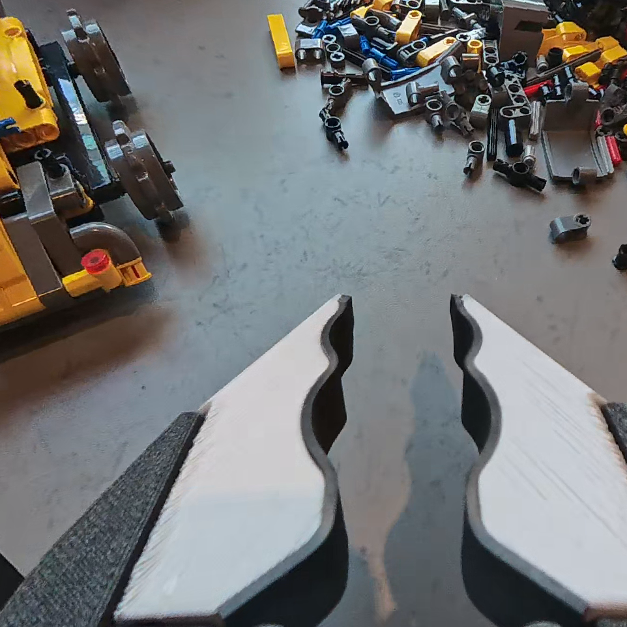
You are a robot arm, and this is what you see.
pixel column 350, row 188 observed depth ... 235 millimetres
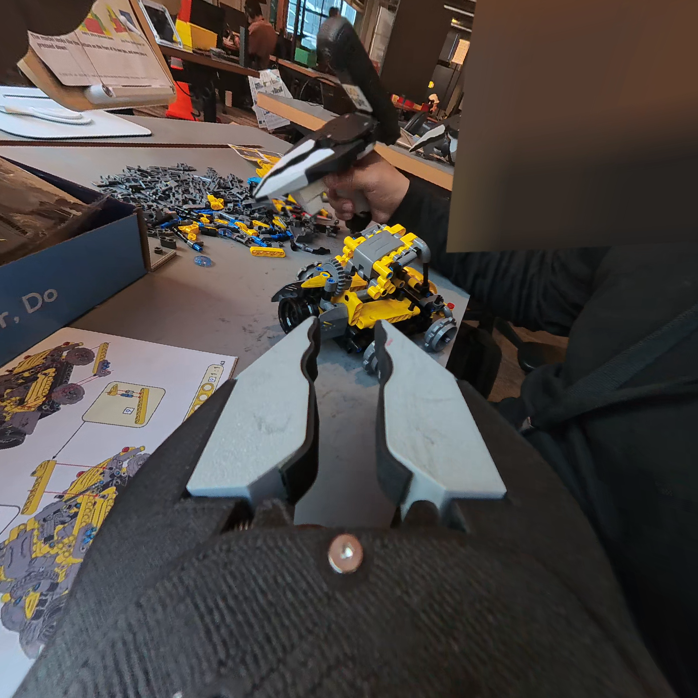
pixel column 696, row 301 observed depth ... 191 millimetres
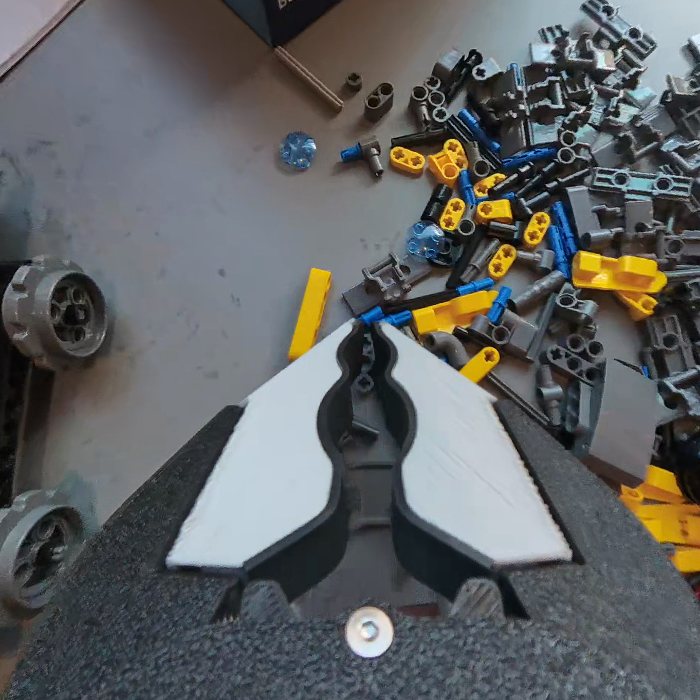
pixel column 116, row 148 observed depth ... 188 millimetres
